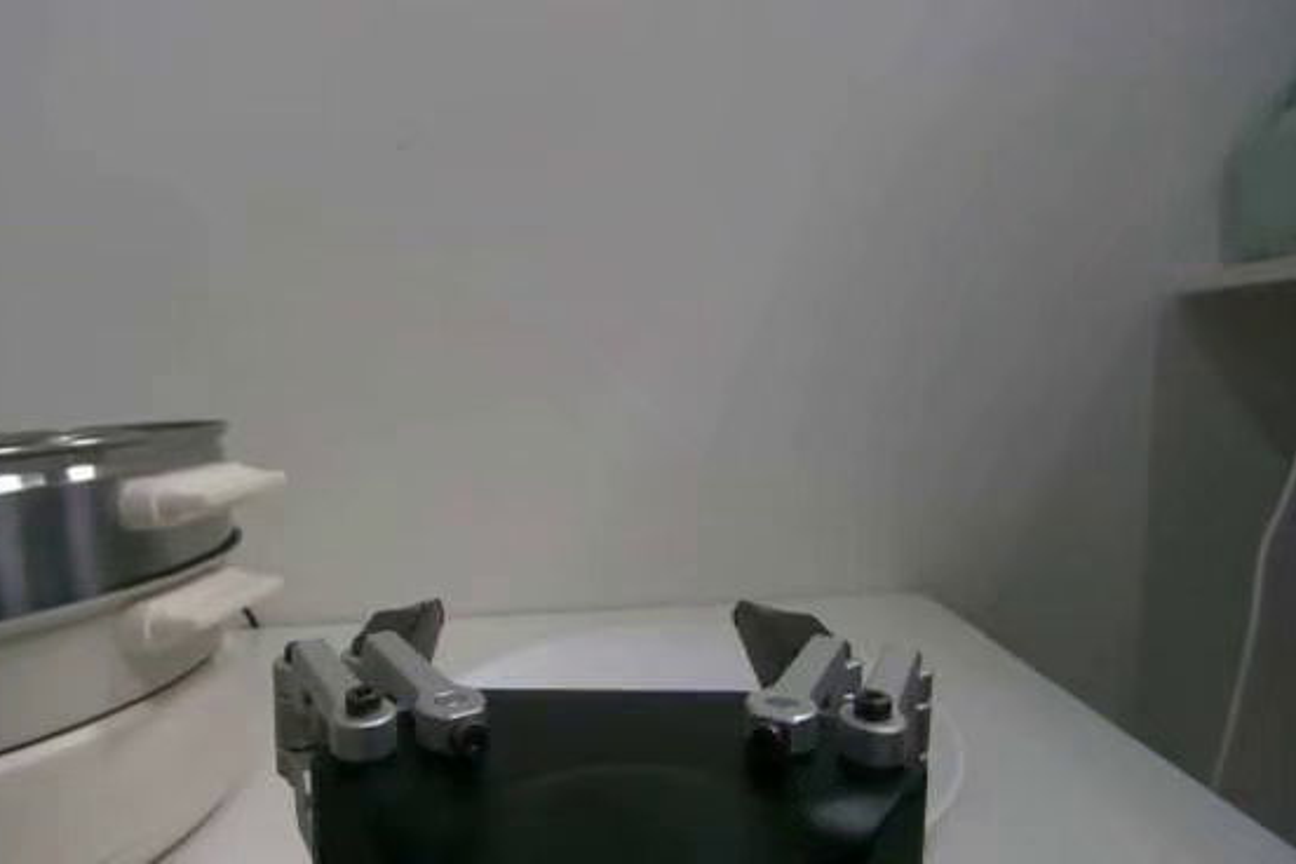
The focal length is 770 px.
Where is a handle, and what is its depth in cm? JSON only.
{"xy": [167, 498], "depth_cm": 36.4}
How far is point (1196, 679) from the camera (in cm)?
75.8
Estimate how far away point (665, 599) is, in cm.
76.5
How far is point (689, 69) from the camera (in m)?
0.71
